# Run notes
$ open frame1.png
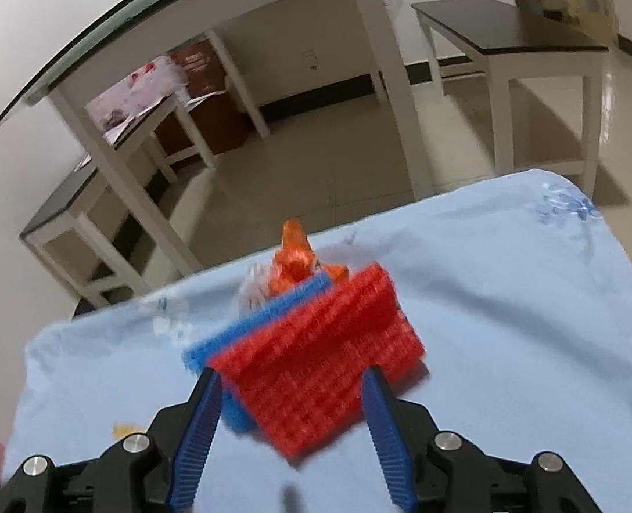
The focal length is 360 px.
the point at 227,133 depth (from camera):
168.0 cm
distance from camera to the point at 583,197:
18.9 cm
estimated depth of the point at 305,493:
14.4 cm
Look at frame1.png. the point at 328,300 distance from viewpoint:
15.3 cm
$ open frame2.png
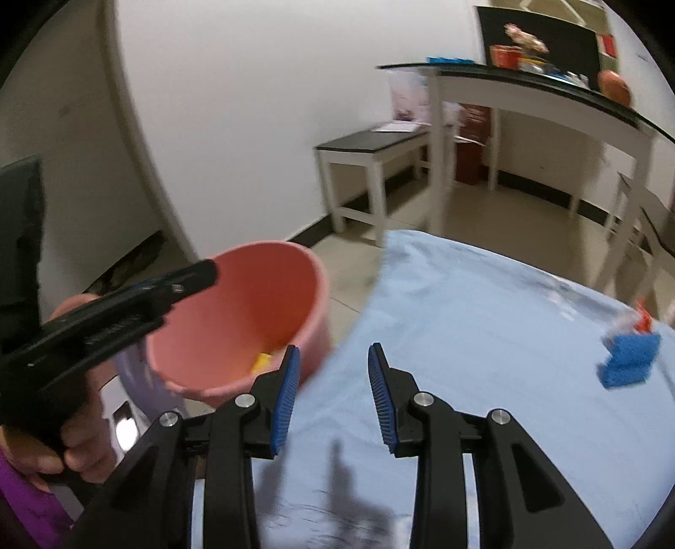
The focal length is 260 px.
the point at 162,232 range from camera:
169.4 cm
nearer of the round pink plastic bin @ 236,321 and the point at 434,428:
the point at 434,428
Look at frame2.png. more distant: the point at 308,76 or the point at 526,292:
the point at 308,76
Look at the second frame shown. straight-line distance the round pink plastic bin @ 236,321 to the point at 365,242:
92.0 cm
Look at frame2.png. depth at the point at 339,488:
14.8 cm
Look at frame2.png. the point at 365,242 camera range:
121.5 cm
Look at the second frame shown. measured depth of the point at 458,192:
146.7 cm
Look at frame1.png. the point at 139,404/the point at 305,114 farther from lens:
the point at 305,114
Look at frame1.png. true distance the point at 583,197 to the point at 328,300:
18.9 cm
